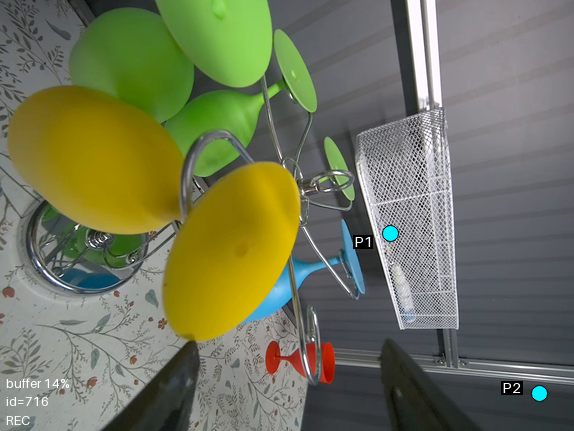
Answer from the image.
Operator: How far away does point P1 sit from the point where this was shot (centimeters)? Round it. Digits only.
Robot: 37
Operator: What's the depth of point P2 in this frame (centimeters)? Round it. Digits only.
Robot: 64
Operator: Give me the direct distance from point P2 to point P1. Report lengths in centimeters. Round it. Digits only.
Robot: 71
